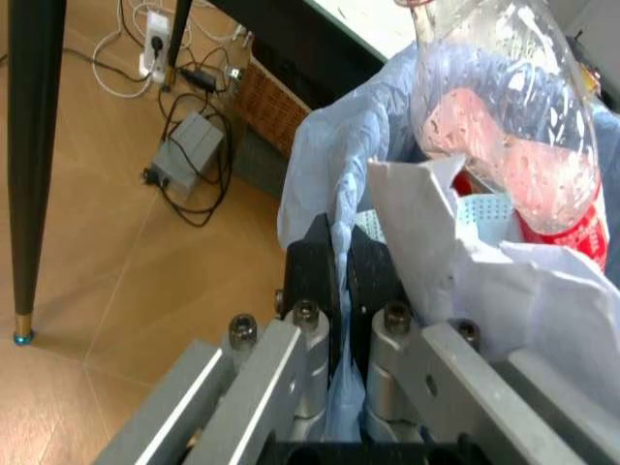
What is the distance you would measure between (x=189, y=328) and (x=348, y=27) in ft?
2.473

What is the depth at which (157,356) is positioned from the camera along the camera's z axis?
0.773 m

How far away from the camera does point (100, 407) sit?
2.225 feet

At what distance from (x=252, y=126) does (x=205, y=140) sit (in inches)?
6.47

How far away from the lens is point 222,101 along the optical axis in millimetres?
1258

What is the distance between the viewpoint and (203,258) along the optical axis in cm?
94.0

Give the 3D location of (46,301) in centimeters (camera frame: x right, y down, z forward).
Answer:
(-59.8, 11.6, 71.3)

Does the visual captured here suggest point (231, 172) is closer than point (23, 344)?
No

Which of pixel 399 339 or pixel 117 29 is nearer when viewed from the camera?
pixel 399 339

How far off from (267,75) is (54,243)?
663 mm

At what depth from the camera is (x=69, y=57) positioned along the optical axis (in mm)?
1011

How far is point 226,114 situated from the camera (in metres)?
1.236

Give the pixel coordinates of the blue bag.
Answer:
[329,161]

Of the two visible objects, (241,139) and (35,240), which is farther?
(241,139)

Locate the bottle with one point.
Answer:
(504, 107)

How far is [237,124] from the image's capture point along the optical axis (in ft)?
4.074

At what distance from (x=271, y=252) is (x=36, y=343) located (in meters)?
0.621

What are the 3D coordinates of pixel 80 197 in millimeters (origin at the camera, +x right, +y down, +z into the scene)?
(-617, -75, 846)

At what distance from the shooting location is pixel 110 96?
1.026m
